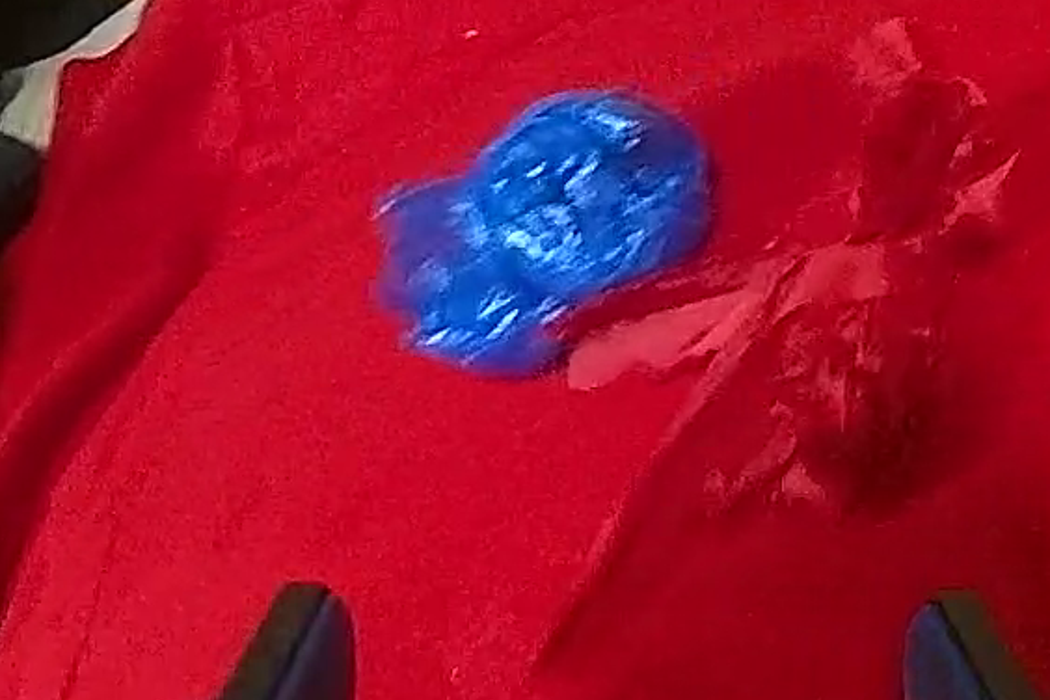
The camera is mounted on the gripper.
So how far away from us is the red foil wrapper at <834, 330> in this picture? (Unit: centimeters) It's roughly 25.1 centimeters from the lens.
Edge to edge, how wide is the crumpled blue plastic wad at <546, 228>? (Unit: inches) Probably around 2.2 inches.
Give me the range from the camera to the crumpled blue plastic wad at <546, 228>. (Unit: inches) Looks like 12.6 inches.
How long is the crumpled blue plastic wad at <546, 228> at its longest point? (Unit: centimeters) That's around 10.4 centimeters.
